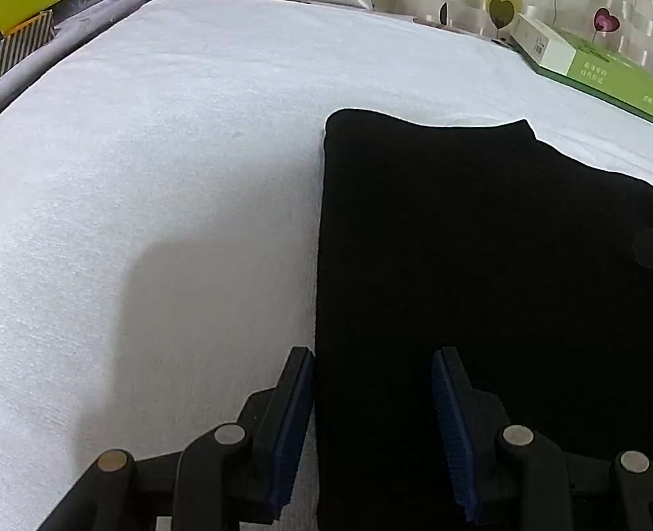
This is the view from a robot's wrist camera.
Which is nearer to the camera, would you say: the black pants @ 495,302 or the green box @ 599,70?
The black pants is nearer.
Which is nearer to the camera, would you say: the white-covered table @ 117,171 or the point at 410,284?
The point at 410,284 is nearer.
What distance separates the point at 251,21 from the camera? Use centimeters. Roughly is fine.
Approximately 34 centimeters.
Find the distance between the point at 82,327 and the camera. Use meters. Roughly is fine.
Depth: 0.13 meters.
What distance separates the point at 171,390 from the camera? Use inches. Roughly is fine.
It's 5 inches away.
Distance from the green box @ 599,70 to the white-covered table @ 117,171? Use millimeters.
495 millimeters or so.
